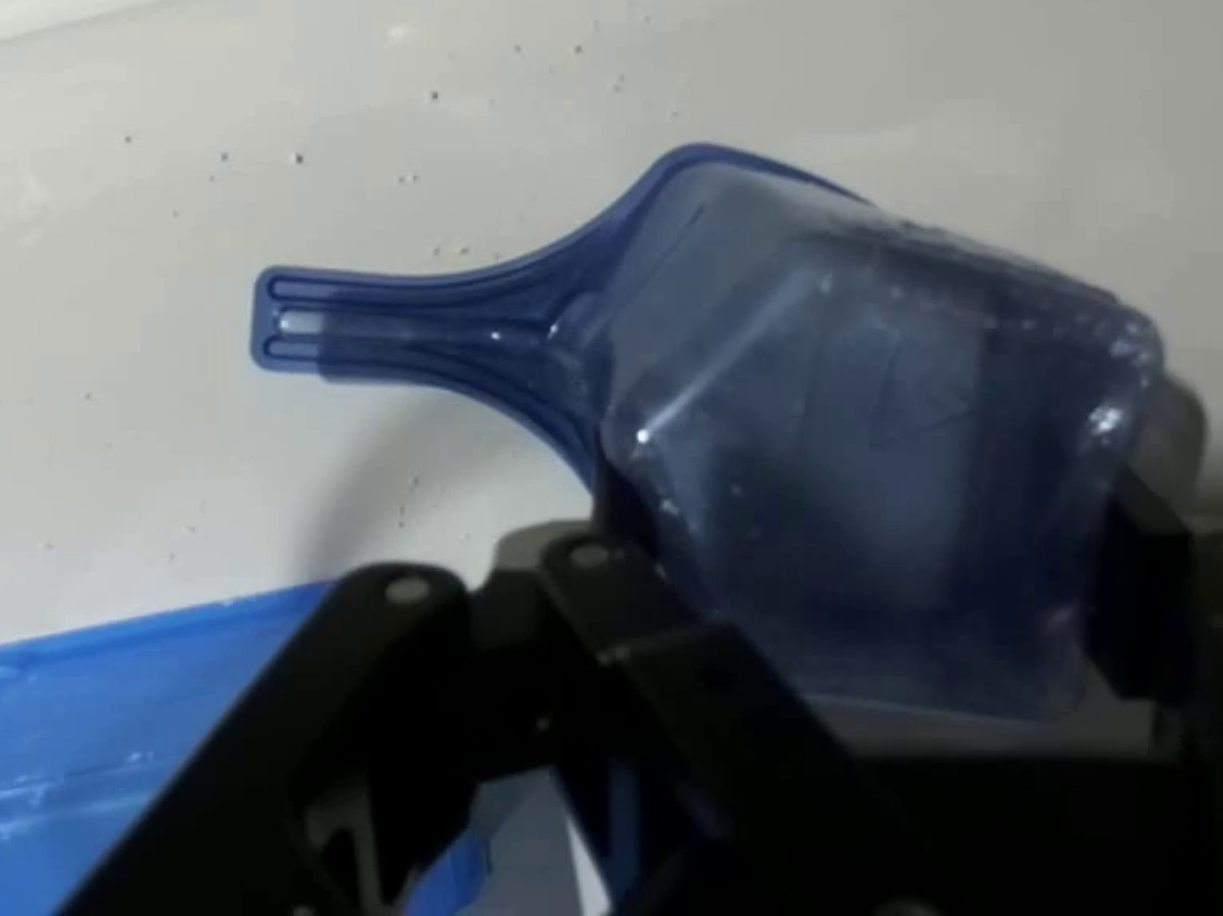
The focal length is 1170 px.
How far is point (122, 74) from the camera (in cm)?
18.4
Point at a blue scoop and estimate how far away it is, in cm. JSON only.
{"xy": [850, 383], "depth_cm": 14.6}
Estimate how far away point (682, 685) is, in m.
0.095
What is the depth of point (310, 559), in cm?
19.5
